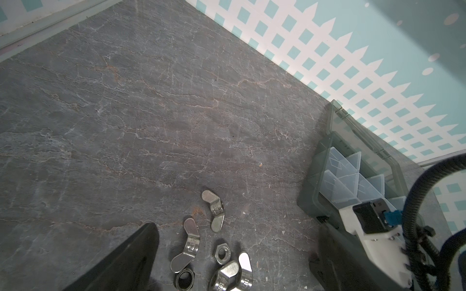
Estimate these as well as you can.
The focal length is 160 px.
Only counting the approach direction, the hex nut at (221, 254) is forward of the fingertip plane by 7.1 centimetres.
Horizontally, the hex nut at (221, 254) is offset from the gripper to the left.
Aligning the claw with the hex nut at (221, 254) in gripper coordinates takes 1.8 centimetres left and 13.9 centimetres down.
